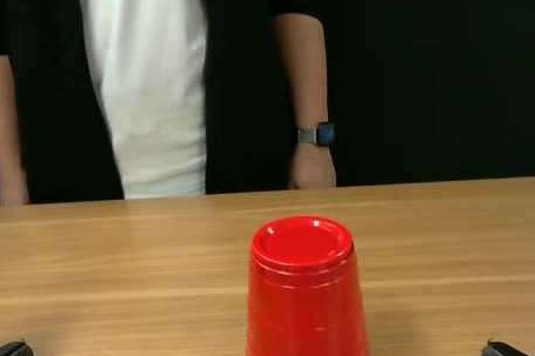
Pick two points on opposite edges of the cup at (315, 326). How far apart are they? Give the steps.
Actual size ≈ 7.3 cm
Opposite edges: (248, 326), (365, 326)
Size in pixels = 365 − 248 = 117 px
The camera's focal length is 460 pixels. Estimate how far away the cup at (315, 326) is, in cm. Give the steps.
Distance = focal length × actual size / size in pixels = 460 × 7.3 / 117 = 28.7 cm
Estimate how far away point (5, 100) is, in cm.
72.2
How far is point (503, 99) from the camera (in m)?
0.843
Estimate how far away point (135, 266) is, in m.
0.489
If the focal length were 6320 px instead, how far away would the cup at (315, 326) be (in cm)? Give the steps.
Distance = focal length × actual size / size in pixels = 6320 × 7.3 / 117 = 394.3 cm
